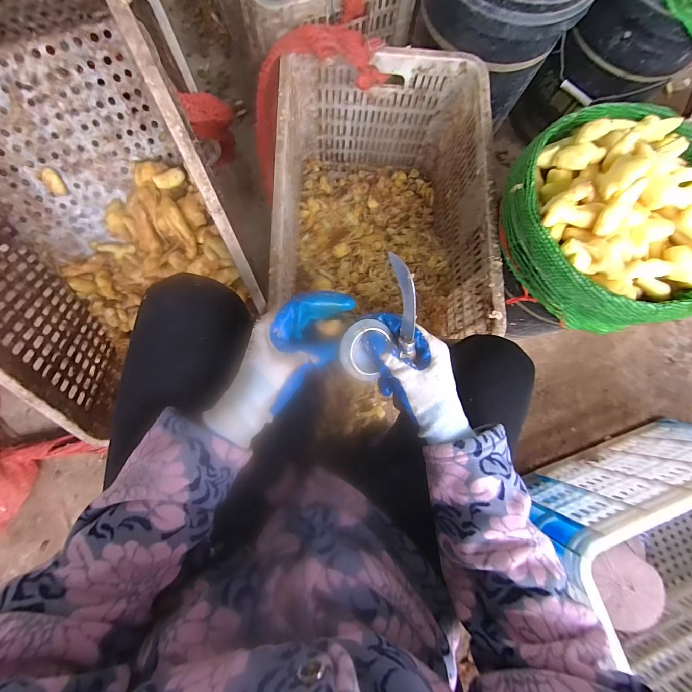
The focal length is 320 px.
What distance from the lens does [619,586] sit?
53.0cm

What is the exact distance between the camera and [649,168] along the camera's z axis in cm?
39.1

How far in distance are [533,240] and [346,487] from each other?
0.403 metres

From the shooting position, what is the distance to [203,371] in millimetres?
340

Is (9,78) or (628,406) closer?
(9,78)

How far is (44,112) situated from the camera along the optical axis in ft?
1.515

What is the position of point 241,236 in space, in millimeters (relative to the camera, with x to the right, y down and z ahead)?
(-247, -260, 753)

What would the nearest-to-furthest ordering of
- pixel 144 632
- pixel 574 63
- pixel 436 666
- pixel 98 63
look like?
pixel 144 632
pixel 436 666
pixel 98 63
pixel 574 63

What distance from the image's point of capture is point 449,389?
317 millimetres

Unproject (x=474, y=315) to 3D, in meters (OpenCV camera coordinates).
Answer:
(0.225, -0.054, 0.556)

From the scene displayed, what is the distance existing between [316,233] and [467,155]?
13.10 inches

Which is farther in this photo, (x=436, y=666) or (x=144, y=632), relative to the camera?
(x=436, y=666)

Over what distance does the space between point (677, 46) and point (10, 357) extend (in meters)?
1.160

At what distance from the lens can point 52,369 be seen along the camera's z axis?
0.484 meters

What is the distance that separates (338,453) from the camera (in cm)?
71.3

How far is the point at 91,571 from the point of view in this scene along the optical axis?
239 millimetres

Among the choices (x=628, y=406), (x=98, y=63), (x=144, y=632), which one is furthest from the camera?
(x=628, y=406)

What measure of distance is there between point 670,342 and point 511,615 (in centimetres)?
87.8

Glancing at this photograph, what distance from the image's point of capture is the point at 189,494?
0.877 ft

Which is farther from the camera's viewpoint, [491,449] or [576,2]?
[576,2]

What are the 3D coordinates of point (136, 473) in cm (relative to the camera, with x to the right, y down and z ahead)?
(-17.7, 10.8, 26.9)

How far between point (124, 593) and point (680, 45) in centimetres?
107.5

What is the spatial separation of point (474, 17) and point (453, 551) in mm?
765
